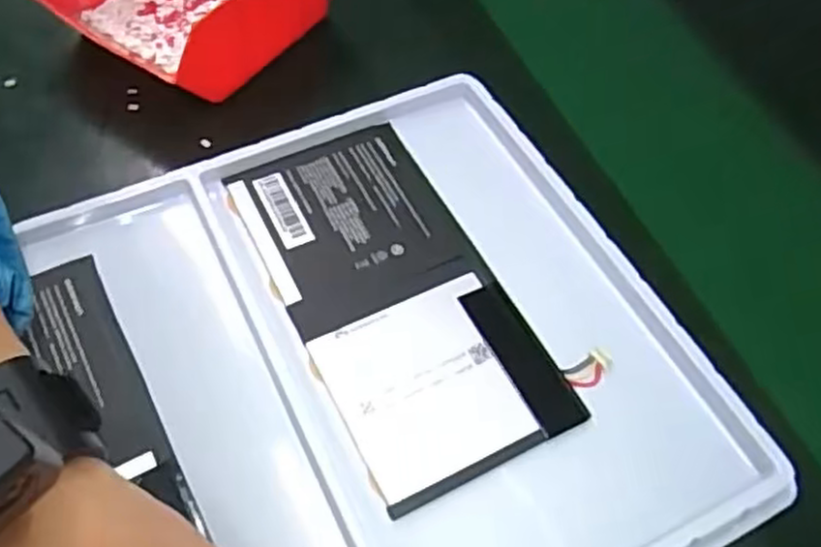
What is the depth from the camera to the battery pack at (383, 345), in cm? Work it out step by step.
Opposite edges: (312, 145), (482, 475)
Physical span parallel to the image plane ≈ 16.5 cm
Span in pixels = √((482 - 312)² + (475 - 145)²) = 371 px
Focal length ≈ 750 px
Depth = focal length · physical span / span in pixels = 750 · 16.5 / 371 = 33.4 cm
